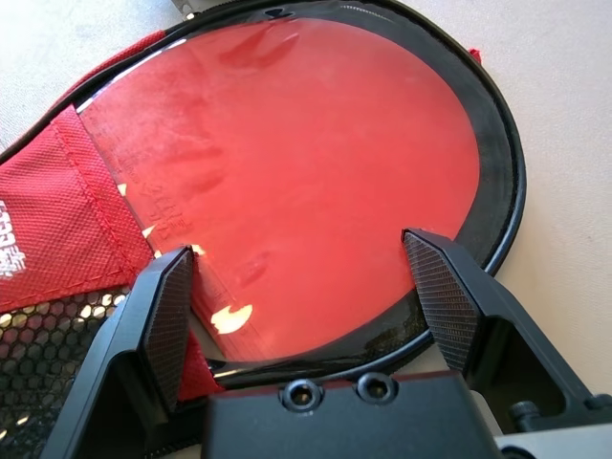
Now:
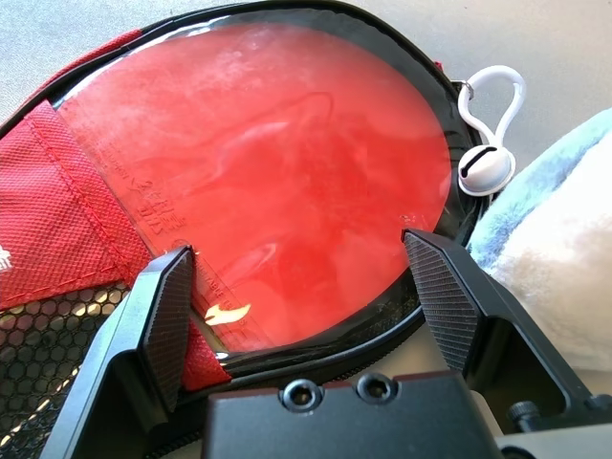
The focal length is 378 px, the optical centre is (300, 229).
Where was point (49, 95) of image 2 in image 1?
[74, 99]
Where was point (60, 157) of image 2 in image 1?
[79, 162]
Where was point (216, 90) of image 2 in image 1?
[231, 88]
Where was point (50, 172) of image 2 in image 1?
[68, 177]
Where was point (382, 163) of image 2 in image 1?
[403, 163]
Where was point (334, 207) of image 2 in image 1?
[345, 211]
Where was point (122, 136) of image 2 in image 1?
[136, 137]
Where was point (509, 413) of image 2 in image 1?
on the gripper
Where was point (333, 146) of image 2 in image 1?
[349, 146]
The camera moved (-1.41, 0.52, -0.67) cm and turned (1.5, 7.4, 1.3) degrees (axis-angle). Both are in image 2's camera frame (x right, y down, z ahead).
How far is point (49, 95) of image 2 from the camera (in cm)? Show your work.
Match in image 1: (74, 99)
Lens distortion: small
Corrected for the turn = (74, 99) rotated by (-1.5, -7.4, -1.3) degrees = (1, 105)
Disparity in x = 1 - 49 = -48 px
Pixels from centre = 1 - 300 = -299 px
Depth = (focal length * move right - pixels from centre * move ahead) / disparity = (378 * (-1.41) - (-299) * (-0.67)) / (-48) = (-532.98 - 200.33) / (-48) = -733.31 / (-48) = 15.3 cm
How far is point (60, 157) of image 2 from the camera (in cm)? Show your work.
Match in image 1: (79, 162)
Lens distortion: small
Corrected for the turn = (79, 162) rotated by (-1.5, -7.4, -1.3) degrees = (7, 173)
Disparity in x = 7 - 60 = -53 px
Pixels from centre = 7 - 300 = -293 px
Depth = (focal length * move right - pixels from centre * move ahead) / disparity = (378 * (-1.41) - (-293) * (-0.67)) / (-53) = (-532.98 - 196.31) / (-53) = -729.29 / (-53) = 13.8 cm
